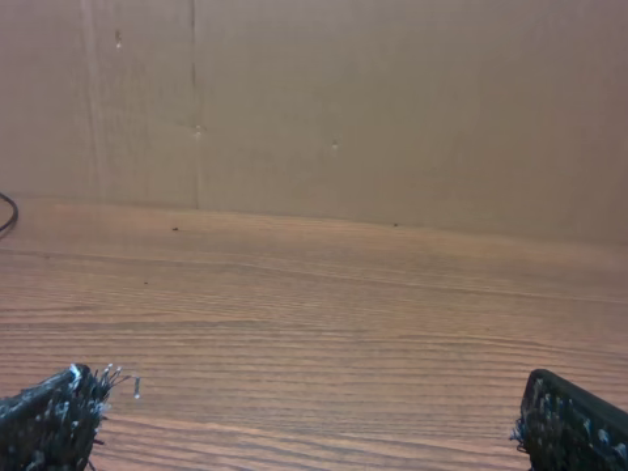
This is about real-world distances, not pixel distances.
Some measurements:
Straight-line distance, the spot at 594,305 to the spot at 412,143: 298 mm.
Straight-line distance, the spot at 597,58 to the spot at 98,343: 657 mm.
Straight-line distance, the spot at 395,131 to the spot at 271,343: 349 mm.
The spot at 98,343 has a depth from the camera of 366 mm.
The image puts the spot at 87,124 at a depth of 598 mm.
